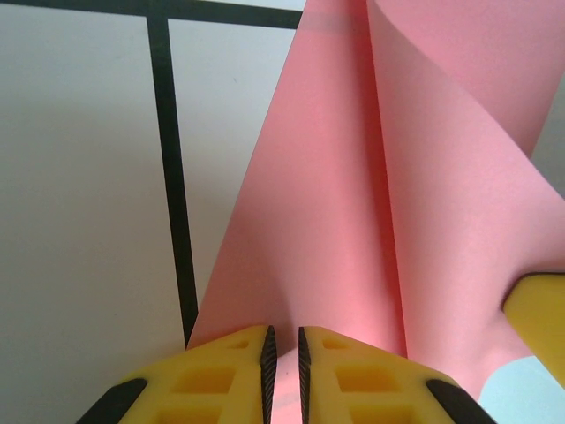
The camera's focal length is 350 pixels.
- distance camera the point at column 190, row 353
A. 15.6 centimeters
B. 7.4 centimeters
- B
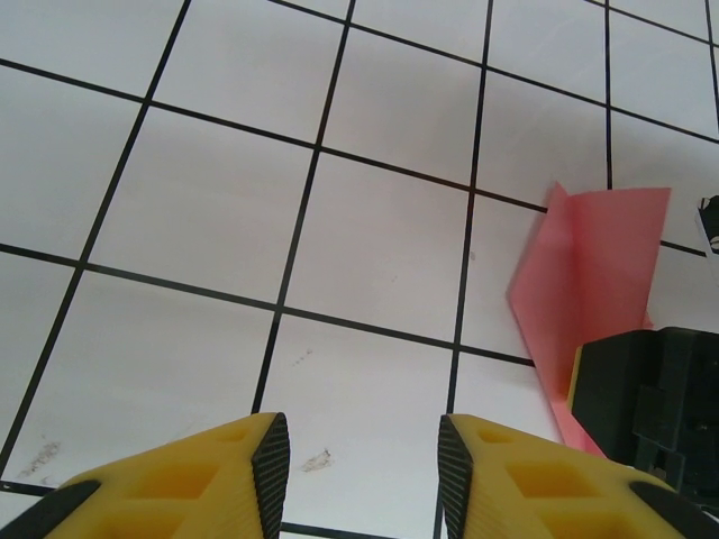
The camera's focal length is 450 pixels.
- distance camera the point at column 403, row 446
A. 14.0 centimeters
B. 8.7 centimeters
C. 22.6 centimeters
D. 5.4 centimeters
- C
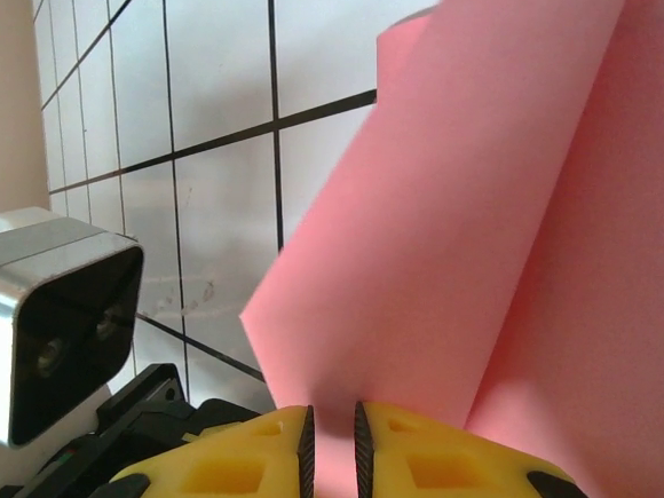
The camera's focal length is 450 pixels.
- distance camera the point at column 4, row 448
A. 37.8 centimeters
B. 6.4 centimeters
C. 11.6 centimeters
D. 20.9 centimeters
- C
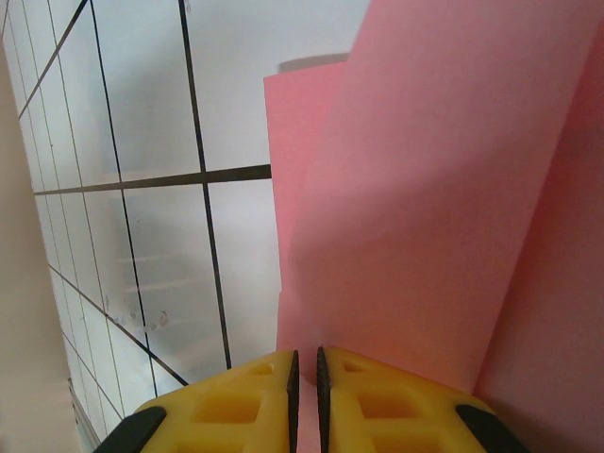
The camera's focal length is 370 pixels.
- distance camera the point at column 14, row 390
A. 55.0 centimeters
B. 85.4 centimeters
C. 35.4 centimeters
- A
